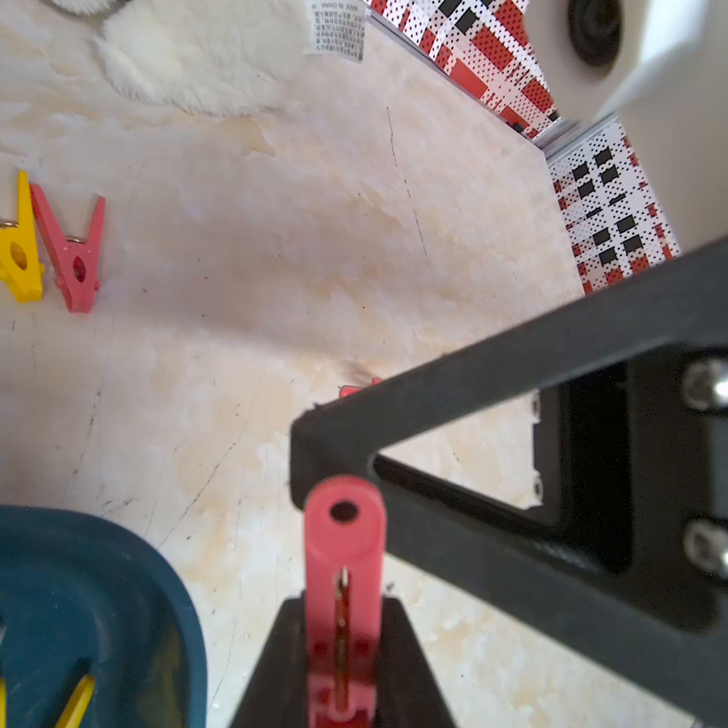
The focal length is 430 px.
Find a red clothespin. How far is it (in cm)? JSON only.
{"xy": [343, 511], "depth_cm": 7.0}
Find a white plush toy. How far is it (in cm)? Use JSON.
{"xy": [211, 57], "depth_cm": 22.9}
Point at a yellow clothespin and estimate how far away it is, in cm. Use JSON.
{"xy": [7, 240], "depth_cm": 17.3}
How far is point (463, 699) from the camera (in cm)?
27.0
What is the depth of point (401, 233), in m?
0.36
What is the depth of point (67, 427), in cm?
17.9
